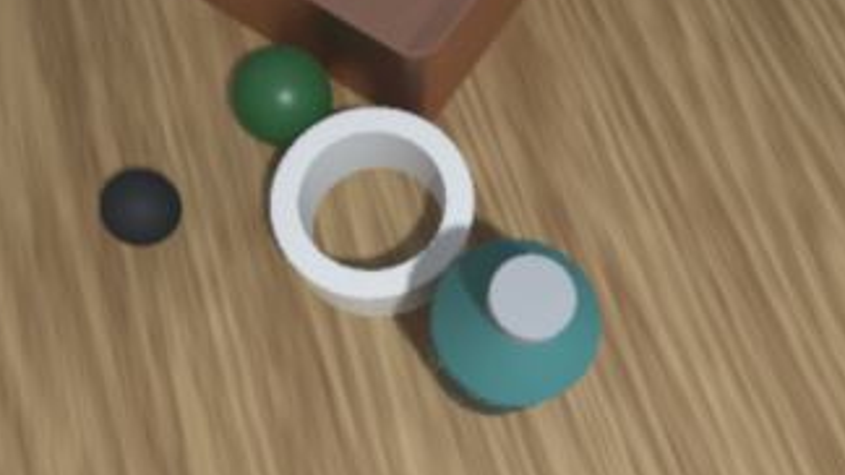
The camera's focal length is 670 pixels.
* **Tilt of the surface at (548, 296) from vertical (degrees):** 90
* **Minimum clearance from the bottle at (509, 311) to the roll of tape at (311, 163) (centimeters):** 1
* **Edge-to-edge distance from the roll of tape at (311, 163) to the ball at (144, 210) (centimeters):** 6
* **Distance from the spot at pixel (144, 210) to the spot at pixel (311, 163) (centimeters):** 9
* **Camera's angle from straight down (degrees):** 17
